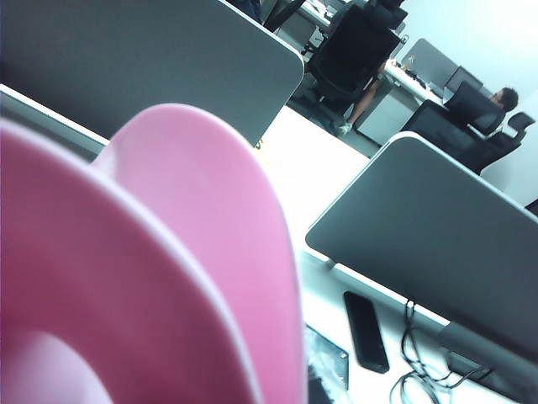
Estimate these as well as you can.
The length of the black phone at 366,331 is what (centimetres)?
Probably 16.6 centimetres.
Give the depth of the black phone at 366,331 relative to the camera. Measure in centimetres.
I'd say 77.4 centimetres.
